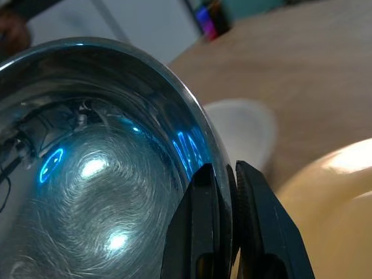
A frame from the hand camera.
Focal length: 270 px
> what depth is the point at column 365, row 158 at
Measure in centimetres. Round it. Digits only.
19
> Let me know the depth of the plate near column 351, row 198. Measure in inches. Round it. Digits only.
7
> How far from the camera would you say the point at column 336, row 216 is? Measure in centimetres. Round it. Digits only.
19
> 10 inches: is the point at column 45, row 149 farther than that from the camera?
no
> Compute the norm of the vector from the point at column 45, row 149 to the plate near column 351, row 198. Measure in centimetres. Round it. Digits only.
21
